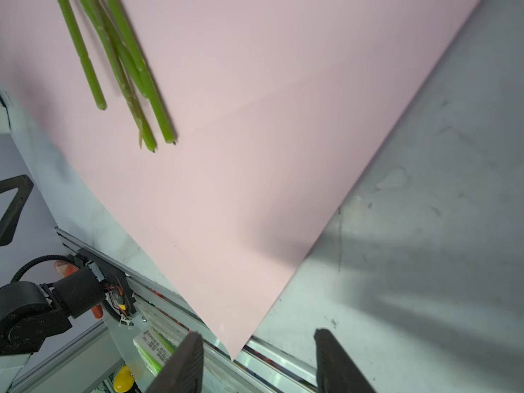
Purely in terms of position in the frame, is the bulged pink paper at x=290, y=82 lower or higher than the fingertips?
The bulged pink paper at x=290, y=82 is higher in the frame.
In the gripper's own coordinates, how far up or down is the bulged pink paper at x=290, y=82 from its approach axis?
About 8.6 centimeters up.
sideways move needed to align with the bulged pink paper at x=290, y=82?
Maybe 1.3 centimeters to the right.
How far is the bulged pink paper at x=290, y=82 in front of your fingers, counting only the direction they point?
3.0 centimeters in the pointing direction.
